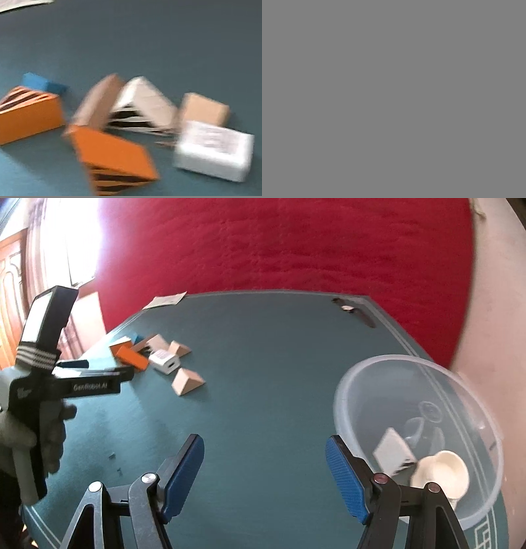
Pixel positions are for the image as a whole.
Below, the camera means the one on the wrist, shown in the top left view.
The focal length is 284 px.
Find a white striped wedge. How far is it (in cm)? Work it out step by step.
Position in the image: (146, 105)
Endpoints: (141, 133), (150, 82)
Apparent size = sqrt((150 - 141)^2 + (133 - 82)^2) = 52 px
True size: about 3.8 cm
Depth = focal length * true size / apparent size = 284 * 3.8 / 52 = 20.8 cm
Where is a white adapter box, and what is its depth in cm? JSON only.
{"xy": [215, 151], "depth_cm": 16.0}
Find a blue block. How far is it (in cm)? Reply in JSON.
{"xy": [45, 83], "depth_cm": 22.9}
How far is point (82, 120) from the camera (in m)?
0.184
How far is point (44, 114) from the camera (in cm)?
20.3
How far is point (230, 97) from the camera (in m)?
0.223
